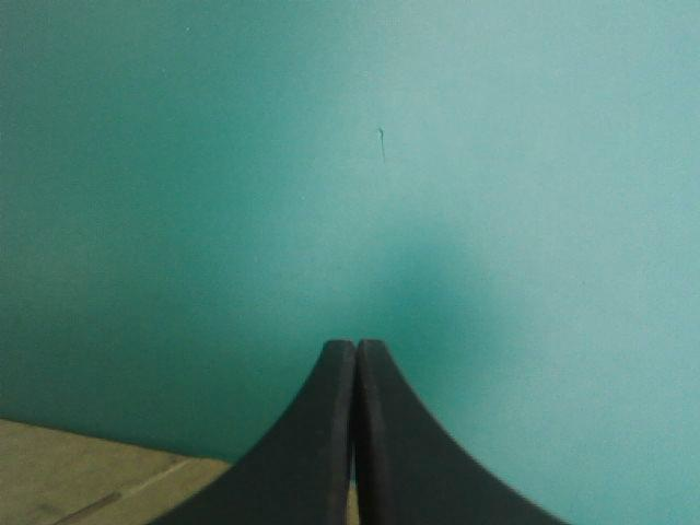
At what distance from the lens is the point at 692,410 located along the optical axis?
0.23 m

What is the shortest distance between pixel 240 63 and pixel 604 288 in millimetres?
194

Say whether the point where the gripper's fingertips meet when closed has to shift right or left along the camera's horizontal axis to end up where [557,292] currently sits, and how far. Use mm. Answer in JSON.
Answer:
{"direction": "right", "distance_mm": 89}

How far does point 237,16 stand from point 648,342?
0.23m

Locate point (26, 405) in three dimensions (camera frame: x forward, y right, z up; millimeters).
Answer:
(268, -158, -83)

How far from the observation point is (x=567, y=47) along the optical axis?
0.24 metres

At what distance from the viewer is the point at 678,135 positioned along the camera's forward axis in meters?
0.23

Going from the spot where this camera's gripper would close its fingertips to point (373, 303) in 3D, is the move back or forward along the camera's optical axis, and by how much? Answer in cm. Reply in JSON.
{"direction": "forward", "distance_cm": 12.3}

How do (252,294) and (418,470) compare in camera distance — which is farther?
(252,294)

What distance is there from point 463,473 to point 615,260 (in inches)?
7.47

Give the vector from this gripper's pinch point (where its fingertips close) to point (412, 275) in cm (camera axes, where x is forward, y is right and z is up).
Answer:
(12.1, 2.7, 1.5)

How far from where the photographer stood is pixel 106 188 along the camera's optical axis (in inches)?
10.48

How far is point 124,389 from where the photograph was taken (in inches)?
10.28

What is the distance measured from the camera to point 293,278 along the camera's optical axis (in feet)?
0.82

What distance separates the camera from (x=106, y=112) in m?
0.27

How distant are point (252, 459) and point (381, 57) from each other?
8.29 inches

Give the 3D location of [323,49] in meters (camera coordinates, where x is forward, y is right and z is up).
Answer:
(0.253, -0.012, 0.088)

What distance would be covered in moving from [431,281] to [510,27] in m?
0.12

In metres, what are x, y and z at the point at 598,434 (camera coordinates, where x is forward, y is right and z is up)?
(0.230, 0.105, -0.083)

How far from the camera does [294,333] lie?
25.0 cm

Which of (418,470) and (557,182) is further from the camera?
(557,182)

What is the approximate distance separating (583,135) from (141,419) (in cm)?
24.1

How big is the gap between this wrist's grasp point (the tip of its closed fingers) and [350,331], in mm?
125

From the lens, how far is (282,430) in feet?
0.27
